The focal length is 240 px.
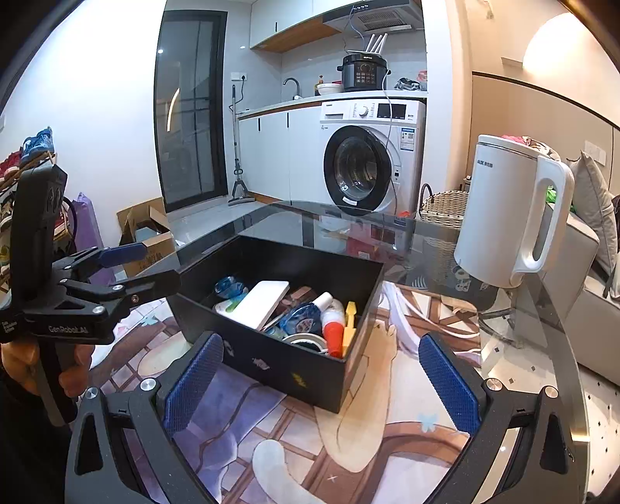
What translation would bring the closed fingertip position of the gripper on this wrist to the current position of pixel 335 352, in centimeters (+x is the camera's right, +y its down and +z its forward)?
(1.1, 3.3, 5.9)

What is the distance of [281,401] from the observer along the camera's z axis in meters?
0.173

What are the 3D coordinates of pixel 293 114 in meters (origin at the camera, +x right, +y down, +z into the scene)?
(-0.196, -1.104, 1.437)

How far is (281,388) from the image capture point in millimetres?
174

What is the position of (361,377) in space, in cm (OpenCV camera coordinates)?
(3.6, 9.7, 19.4)

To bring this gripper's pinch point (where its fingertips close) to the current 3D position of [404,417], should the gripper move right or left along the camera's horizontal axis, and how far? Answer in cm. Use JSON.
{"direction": "right", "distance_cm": 6.6}

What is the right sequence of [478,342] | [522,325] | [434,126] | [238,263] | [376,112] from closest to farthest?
[478,342]
[238,263]
[522,325]
[434,126]
[376,112]

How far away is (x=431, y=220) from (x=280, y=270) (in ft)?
2.311

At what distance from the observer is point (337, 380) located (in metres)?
0.136

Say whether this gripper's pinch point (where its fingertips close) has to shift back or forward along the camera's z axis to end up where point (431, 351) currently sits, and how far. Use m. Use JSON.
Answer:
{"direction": "back", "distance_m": 0.037}

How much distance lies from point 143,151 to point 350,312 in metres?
1.524

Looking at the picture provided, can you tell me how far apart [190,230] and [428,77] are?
6.154 ft

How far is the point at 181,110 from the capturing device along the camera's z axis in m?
1.503

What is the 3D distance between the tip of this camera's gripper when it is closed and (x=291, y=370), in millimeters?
45

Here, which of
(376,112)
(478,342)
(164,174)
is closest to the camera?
(478,342)

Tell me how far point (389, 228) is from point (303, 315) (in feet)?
1.209

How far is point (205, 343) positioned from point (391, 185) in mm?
1146

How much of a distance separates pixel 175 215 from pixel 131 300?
2.227 meters

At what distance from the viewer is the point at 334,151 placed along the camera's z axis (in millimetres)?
1203

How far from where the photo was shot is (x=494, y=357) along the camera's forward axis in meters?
0.662

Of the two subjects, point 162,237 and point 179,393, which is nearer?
point 179,393

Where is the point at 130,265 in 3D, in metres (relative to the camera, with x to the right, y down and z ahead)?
(-0.959, -0.016, 0.910)

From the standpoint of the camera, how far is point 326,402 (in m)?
0.158

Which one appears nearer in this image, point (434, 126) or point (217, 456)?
point (217, 456)

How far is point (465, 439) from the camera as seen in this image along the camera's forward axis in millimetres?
128

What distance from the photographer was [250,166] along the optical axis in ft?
6.640

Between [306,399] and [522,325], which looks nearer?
[306,399]
